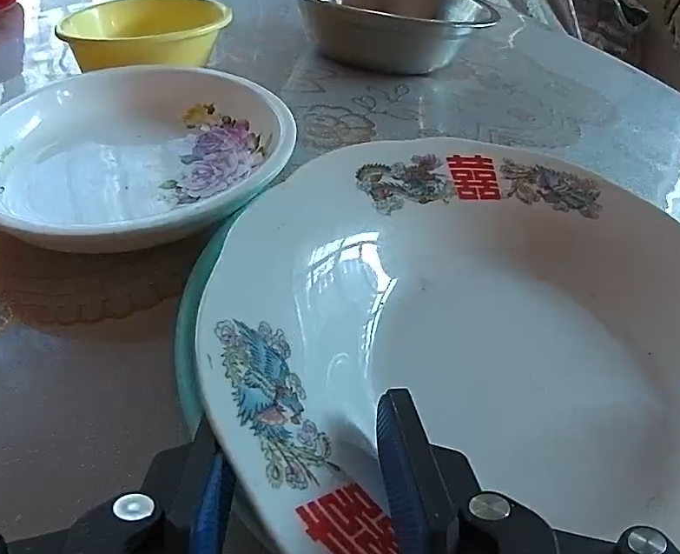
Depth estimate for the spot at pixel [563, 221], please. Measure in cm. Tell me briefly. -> 18.9 cm from the camera.
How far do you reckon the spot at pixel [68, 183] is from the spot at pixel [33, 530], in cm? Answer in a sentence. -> They're about 16.0 cm apart.
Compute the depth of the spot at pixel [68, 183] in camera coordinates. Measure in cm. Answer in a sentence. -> It's 21.8 cm away.
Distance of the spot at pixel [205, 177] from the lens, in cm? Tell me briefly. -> 22.7 cm.
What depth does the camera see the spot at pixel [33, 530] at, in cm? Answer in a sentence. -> The spot at pixel [33, 530] sits about 11.1 cm away.
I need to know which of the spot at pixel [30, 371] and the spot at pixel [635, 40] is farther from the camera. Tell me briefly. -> Probably the spot at pixel [635, 40].
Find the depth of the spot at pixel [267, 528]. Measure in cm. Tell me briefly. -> Close to 8.6 cm.
